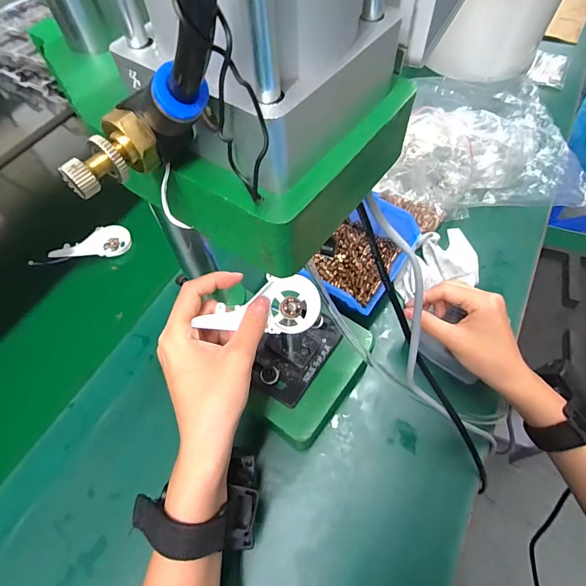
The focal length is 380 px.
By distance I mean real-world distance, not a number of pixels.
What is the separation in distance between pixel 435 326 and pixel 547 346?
0.474m

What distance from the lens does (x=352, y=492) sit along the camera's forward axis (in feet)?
1.114

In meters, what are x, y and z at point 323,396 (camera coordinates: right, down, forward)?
(0.028, 0.095, 0.343)

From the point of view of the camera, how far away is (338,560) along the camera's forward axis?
316 millimetres

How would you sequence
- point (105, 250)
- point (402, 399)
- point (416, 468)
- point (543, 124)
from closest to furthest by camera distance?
point (416, 468) < point (402, 399) < point (105, 250) < point (543, 124)

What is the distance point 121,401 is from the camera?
38.2 centimetres

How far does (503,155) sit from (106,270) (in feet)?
1.760

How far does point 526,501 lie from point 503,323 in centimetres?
83.5

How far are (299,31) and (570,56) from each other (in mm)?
863

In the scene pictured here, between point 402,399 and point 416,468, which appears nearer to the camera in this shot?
point 416,468

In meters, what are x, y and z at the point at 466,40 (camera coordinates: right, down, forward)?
(0.290, -0.423, 0.628)

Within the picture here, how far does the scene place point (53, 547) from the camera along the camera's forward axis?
0.326 metres

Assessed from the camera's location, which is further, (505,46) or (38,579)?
(505,46)

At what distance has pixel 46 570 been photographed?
317mm

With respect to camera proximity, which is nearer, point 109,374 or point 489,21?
point 109,374

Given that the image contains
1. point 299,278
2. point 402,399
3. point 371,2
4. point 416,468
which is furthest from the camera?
point 402,399

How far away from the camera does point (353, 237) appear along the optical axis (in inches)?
17.97

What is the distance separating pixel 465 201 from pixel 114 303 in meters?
0.501

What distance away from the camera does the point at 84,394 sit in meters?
0.390

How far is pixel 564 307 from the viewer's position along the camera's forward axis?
2.240 feet

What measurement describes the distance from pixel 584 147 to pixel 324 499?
3.790ft

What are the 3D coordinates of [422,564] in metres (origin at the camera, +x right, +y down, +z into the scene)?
(0.107, 0.225, 0.310)

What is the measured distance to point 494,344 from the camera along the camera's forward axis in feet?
1.066
